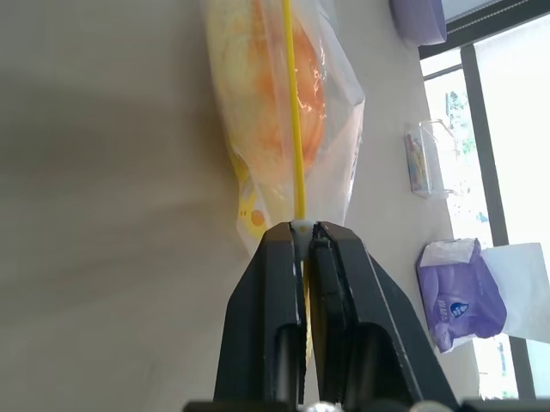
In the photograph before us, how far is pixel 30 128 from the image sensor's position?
0.332ft

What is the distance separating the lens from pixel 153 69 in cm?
14.1

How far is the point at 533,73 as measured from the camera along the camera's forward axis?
2.350ft

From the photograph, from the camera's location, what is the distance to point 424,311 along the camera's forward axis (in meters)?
0.405

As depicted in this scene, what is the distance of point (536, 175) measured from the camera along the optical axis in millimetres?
706

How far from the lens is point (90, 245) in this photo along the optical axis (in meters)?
0.111

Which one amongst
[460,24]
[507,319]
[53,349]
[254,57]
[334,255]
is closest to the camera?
[334,255]

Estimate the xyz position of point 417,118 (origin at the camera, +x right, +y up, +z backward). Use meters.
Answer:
(0.226, 0.140, -0.521)

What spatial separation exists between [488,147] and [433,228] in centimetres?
38.2

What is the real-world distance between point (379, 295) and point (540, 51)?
920 millimetres

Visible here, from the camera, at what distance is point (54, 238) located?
103mm

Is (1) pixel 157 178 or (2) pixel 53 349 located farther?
(1) pixel 157 178

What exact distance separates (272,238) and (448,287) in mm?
368

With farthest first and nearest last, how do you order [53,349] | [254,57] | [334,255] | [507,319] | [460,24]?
[460,24]
[507,319]
[254,57]
[53,349]
[334,255]

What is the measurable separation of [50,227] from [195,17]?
0.397 ft

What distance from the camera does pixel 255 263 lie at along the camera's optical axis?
75 mm

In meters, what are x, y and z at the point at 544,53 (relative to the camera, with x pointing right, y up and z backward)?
(0.579, 0.330, -0.708)

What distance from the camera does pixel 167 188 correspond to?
0.139 metres

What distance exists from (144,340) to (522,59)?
926 millimetres

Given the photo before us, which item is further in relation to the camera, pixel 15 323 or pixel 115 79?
pixel 115 79

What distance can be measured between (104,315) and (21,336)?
23 mm

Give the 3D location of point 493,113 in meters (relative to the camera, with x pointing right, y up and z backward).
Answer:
(0.498, 0.212, -0.748)

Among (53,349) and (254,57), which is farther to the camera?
(254,57)
